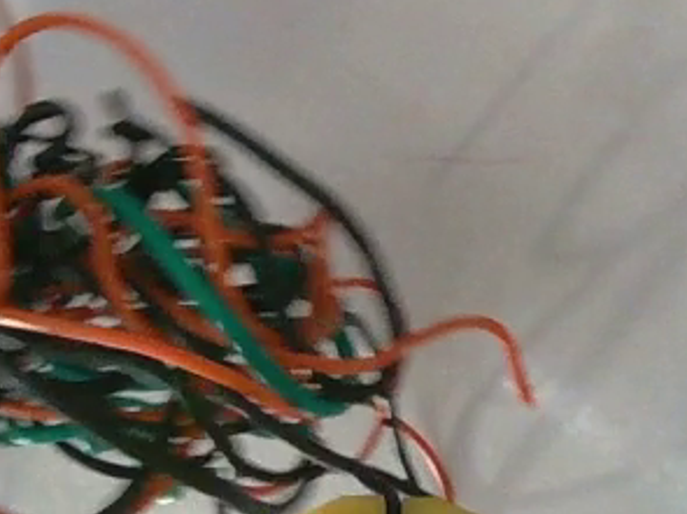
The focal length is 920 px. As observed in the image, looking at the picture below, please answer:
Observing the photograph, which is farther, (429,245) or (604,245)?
(429,245)

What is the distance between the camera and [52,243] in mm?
123

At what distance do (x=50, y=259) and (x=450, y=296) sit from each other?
9.0 centimetres

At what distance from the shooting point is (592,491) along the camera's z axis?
0.556 feet

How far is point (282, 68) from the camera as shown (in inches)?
8.55

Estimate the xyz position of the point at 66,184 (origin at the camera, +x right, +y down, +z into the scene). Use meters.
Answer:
(-0.036, -0.010, 0.121)

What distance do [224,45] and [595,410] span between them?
129mm

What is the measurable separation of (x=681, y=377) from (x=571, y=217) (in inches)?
1.34

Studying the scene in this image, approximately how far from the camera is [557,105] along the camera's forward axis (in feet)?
0.542

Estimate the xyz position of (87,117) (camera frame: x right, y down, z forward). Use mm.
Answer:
(-78, -43, 281)

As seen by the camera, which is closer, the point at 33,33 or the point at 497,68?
the point at 497,68

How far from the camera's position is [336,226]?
0.679 feet

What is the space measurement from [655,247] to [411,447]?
0.241 feet

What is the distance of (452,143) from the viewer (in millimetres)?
183

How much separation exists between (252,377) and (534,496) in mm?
84

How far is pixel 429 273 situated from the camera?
0.192m

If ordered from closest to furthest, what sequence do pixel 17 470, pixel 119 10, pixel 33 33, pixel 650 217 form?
1. pixel 650 217
2. pixel 119 10
3. pixel 33 33
4. pixel 17 470

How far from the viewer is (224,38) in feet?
0.758

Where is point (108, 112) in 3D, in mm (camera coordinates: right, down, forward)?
(-69, -43, 272)

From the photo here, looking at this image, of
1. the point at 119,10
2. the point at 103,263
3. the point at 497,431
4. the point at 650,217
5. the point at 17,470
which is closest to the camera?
the point at 103,263

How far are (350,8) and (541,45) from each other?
5.1cm

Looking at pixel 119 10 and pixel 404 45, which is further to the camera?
pixel 119 10

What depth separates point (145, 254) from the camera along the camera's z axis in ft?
0.399
